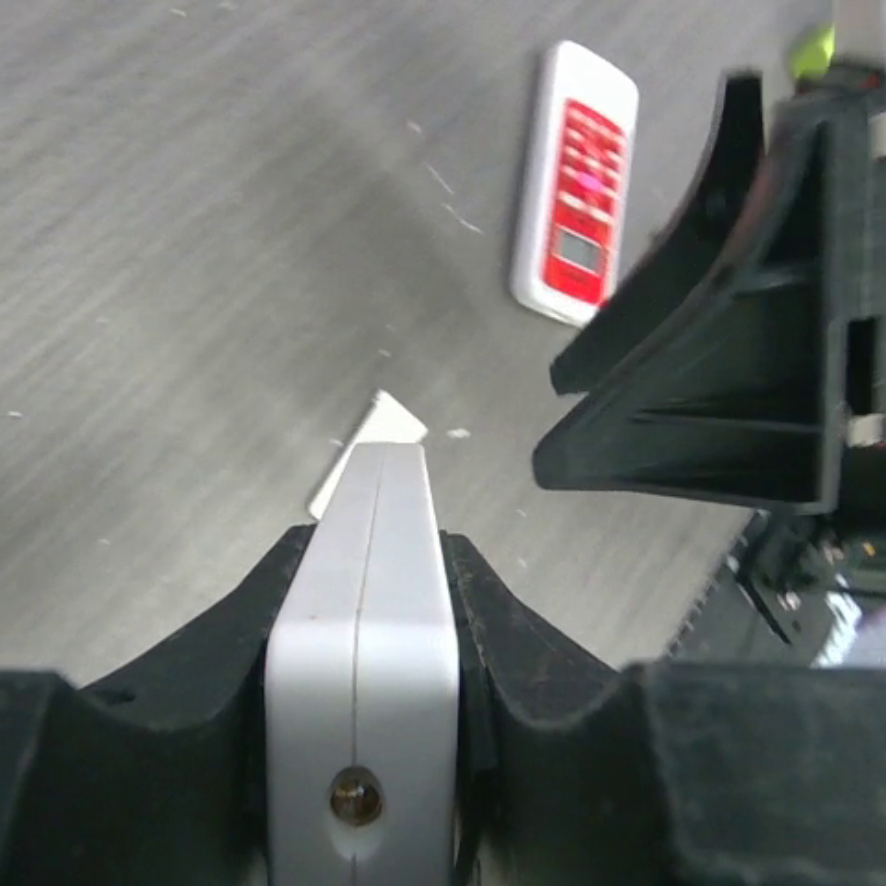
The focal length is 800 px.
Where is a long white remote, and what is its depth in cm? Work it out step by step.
Location: (584, 120)
Edges: (558, 319), (595, 54)
Size in the image = √((595 - 558)² + (319 - 54)²) = 268 px
Real size ≈ 13.7 cm
Depth = focal length · real size / size in the image = 800 · 13.7 / 268 = 40.9 cm
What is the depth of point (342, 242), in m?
0.334
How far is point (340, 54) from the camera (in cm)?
33.6
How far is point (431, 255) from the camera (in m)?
0.357
